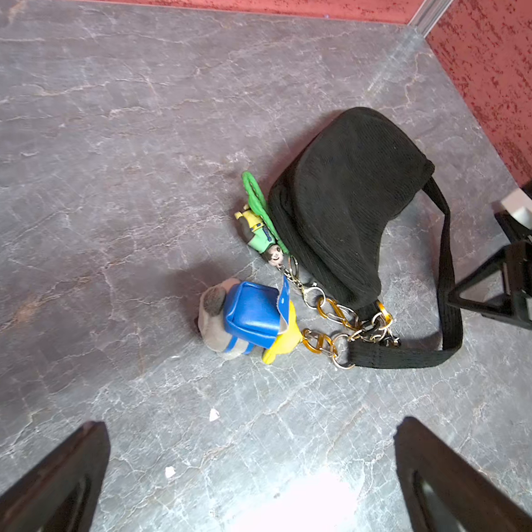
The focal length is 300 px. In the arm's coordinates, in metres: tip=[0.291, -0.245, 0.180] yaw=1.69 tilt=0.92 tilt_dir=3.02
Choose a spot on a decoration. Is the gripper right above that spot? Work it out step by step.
Decoration: at (251, 317)
Where the gripper would land: (188, 416)
Offset right in the picture ≈ 0.034 m
Offset up in the picture ≈ 0.063 m
Picture right, in the arm's axes = (cos(yaw), sin(yaw)) = (cos(1.69), sin(1.69)) = (-0.119, 0.993)
Picture up, in the arm's axes = (-sin(yaw), cos(yaw)) = (-0.993, -0.119)
Move = offset right × picture right + offset up × picture up = 0.034 × (-0.119, 0.993) + 0.063 × (-0.993, -0.119) = (-0.067, 0.026) m
Target = tip + move = (0.291, -0.245) + (-0.067, 0.026) = (0.224, -0.219) m
Distance to move = √((-0.067)² + 0.026²) = 0.072 m
Lined up (within 0.02 m)? 0.072 ≥ 0.02, so no
